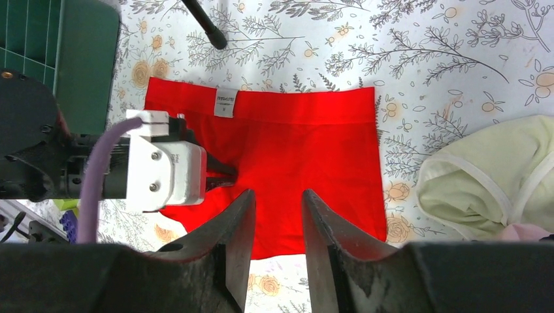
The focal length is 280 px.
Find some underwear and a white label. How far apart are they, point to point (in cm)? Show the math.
Underwear: at (296, 143), depth ≈ 32.0 cm
White label: at (225, 94), depth ≈ 35.6 cm
Difference in the image plane ≈ 10.8 cm
Depth difference = 35.6 − 32.0 = 3.6 cm
Distance = √(difference in the image plane² + depth difference²) = √(10.8² + 3.6²) = 11.4 cm
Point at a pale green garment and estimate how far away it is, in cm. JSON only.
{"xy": [485, 186], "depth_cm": 22.9}
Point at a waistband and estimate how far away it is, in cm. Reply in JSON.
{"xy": [337, 107], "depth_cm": 29.7}
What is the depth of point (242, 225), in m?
0.10
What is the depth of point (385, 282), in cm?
4.1
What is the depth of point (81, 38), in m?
0.39
